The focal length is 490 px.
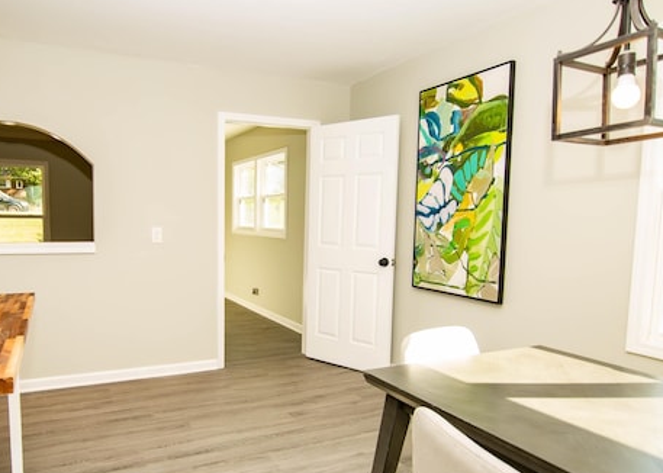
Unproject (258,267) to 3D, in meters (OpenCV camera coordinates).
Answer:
(-1.01, 0.44, 6.59)

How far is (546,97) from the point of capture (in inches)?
116

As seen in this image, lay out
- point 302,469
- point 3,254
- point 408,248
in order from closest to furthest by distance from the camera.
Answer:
point 302,469, point 3,254, point 408,248

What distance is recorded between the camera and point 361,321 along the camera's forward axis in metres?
4.08

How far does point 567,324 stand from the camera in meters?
2.78

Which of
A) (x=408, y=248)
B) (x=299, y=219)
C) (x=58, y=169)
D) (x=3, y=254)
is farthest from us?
(x=58, y=169)

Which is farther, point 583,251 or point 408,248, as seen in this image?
point 408,248

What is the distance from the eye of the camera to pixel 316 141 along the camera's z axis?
4.35 m

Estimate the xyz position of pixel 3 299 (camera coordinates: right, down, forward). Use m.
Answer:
(-1.46, 0.28, 2.01)

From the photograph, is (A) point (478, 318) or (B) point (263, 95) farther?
(B) point (263, 95)

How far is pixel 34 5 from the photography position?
278 cm

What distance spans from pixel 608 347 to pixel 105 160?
344cm

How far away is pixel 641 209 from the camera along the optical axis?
2508mm

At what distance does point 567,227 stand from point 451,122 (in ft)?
3.65

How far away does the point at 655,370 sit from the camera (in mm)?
2462

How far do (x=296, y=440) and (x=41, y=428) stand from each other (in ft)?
5.05

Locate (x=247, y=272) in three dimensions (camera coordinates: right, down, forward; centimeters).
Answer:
(-124, 52, 697)

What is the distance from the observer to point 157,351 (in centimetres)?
378

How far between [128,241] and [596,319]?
3.15m

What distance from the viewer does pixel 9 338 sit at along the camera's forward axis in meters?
1.37

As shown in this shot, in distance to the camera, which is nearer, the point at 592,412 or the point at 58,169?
the point at 592,412

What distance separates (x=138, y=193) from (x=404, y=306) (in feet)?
7.50

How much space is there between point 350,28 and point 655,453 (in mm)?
2905
